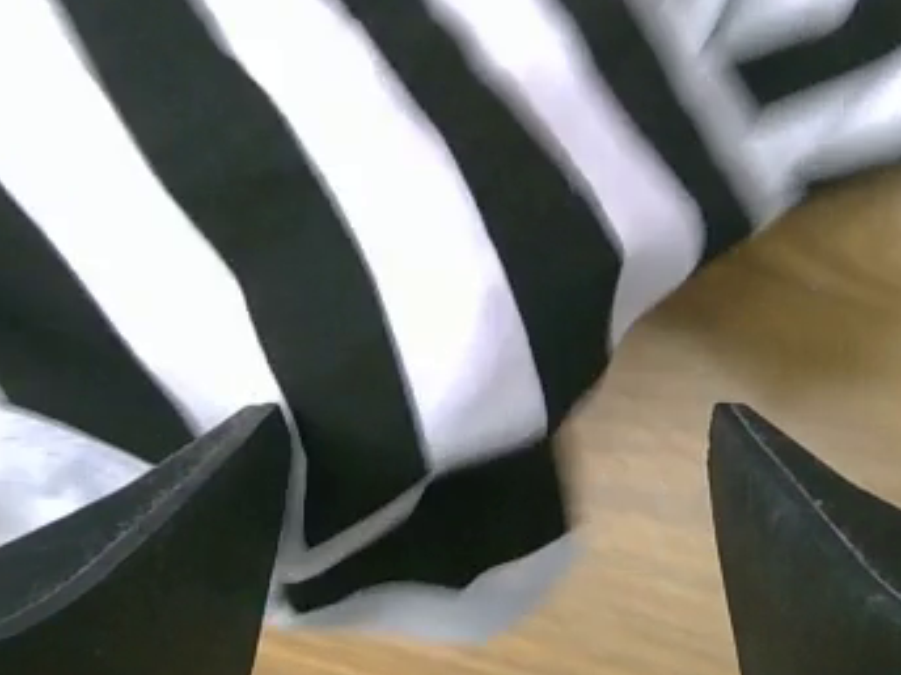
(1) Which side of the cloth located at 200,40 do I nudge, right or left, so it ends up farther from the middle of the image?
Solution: right
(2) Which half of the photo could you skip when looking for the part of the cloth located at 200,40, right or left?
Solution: right
